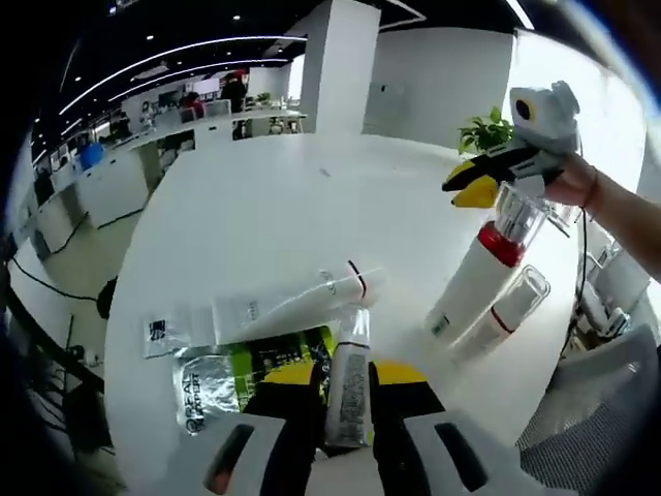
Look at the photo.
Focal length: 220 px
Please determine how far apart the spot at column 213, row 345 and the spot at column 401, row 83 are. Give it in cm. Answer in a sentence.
The spot at column 213, row 345 and the spot at column 401, row 83 are 343.6cm apart.
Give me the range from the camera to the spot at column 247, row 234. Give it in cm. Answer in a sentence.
The z-distance from the camera to the spot at column 247, row 234 is 29.6cm.
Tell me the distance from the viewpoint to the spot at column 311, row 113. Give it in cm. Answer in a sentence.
From where the picture was taken, the spot at column 311, row 113 is about 224.1cm away.
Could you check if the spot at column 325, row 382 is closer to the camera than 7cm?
Nope.
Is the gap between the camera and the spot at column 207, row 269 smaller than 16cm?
Nope.
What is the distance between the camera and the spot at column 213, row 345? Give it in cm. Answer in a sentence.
The z-distance from the camera to the spot at column 213, row 345 is 16.8cm.
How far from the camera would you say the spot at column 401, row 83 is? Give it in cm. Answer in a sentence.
Relative to the camera, the spot at column 401, row 83 sits at a depth of 222.3cm.
